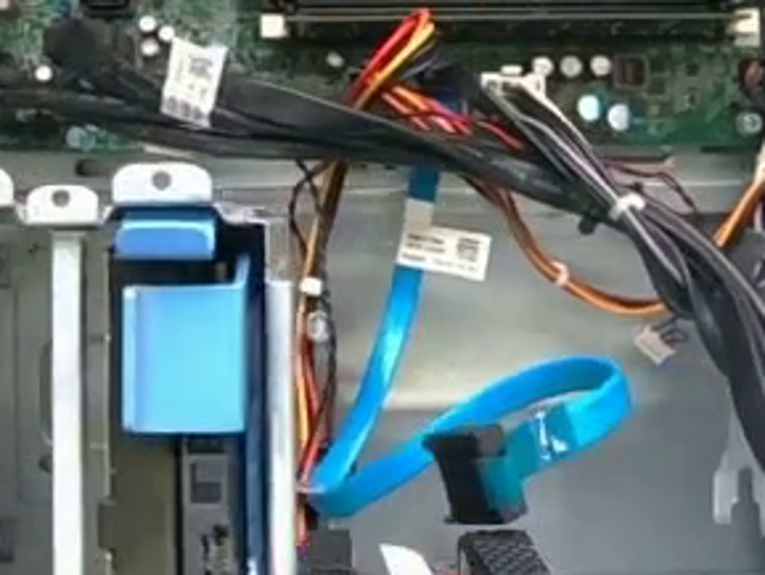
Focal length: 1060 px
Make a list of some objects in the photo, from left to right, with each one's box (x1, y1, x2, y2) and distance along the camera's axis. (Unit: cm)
1. metal drive bracket: [111, 162, 214, 209]; 18.7 cm
2. blue plastic latch: [114, 207, 217, 262]; 18.2 cm
3. blue plastic latch: [122, 257, 251, 435]; 18.6 cm

